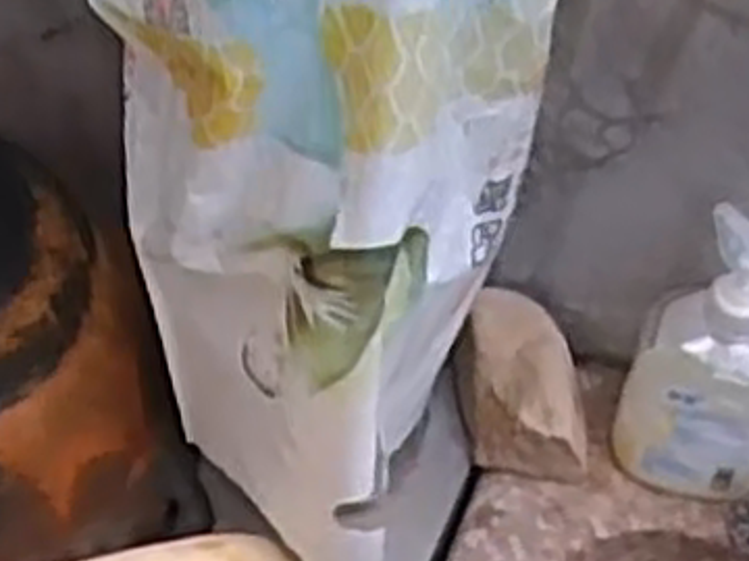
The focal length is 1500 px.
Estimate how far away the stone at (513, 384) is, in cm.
83.1
